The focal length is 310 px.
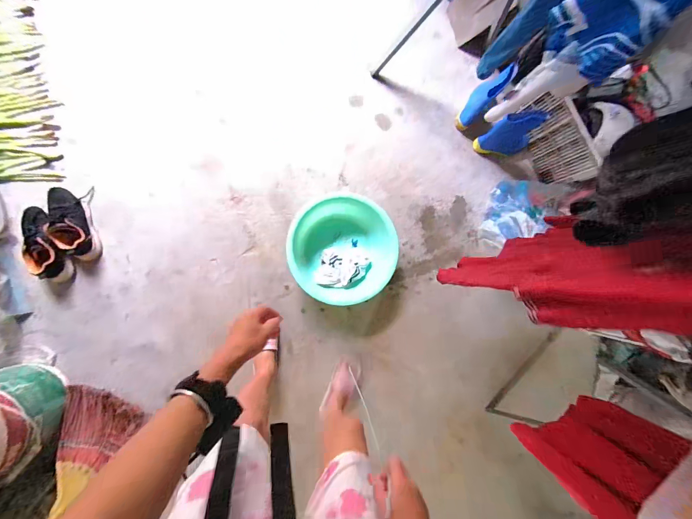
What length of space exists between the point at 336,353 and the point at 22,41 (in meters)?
1.46

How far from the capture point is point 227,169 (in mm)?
1104

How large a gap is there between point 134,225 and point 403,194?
96.5 centimetres

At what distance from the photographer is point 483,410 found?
129.5cm

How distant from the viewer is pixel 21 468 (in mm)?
816

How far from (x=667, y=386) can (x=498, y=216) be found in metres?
0.81

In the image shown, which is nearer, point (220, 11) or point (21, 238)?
point (21, 238)

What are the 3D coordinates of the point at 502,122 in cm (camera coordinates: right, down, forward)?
(57.3, -50.1, 112.5)

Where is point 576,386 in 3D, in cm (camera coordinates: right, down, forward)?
(100.0, 55.2, 133.5)

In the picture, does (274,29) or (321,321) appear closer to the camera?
(321,321)

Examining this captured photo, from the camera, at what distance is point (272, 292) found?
1.11 m

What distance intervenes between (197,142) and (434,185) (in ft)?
2.96

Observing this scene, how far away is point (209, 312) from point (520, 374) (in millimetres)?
1300

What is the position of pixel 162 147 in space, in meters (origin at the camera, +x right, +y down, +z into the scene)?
(-0.646, -0.393, 1.087)

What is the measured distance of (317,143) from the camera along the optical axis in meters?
1.19

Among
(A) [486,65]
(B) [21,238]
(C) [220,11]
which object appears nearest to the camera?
(A) [486,65]

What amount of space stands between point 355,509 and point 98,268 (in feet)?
3.43

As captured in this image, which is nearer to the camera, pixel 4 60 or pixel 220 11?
pixel 4 60

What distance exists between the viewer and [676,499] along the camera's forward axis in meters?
0.49

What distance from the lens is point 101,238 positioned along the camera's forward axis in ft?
3.31

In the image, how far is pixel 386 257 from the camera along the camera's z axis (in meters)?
1.08

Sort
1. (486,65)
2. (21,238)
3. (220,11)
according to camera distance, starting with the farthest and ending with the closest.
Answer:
1. (220,11)
2. (21,238)
3. (486,65)

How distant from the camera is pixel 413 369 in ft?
4.01
